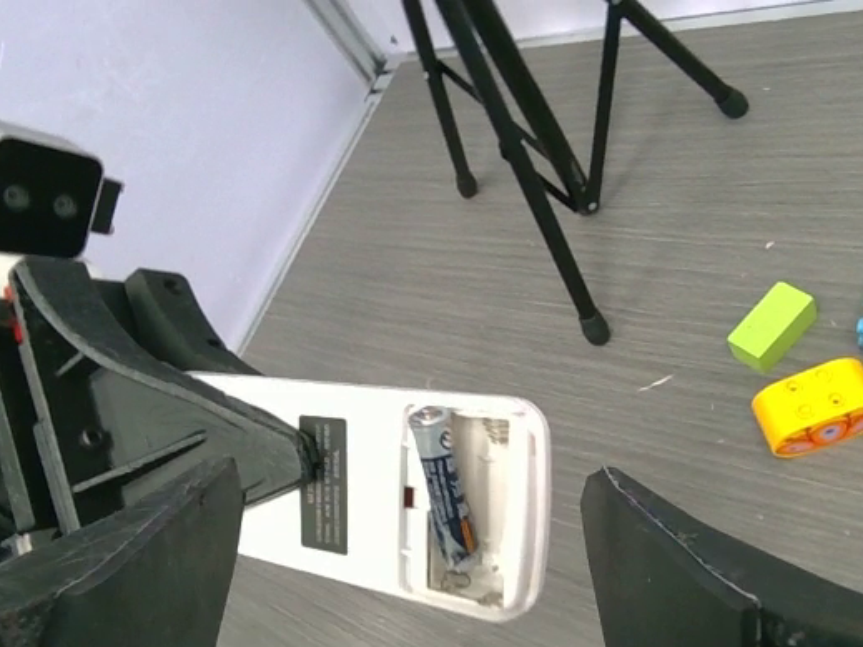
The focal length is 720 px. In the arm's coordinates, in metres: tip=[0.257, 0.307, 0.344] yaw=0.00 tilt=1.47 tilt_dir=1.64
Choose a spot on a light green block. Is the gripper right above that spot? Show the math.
Light green block: at (780, 316)
Spot straight below the gripper: (484, 533)
Gap right in the picture ≈ 0.078 m
Gap up in the picture ≈ 0.215 m
Picture right, in the arm's axes = (cos(yaw), sin(yaw)) = (cos(0.00), sin(0.00)) = (1.000, 0.000)
Picture up, in the arm's axes = (-sin(yaw), cos(yaw)) = (0.000, 1.000)
Move = gap right × picture right + gap up × picture up = 0.078 × (1.000, 0.000) + 0.215 × (0.000, 1.000) = (0.078, 0.215) m
Goal = tip + move = (0.257, 0.307) + (0.078, 0.215) = (0.335, 0.522) m
Length of the move = √(0.078² + 0.215²) = 0.229 m
Lined up (within 0.02 m)? 0.229 ≥ 0.02, so no
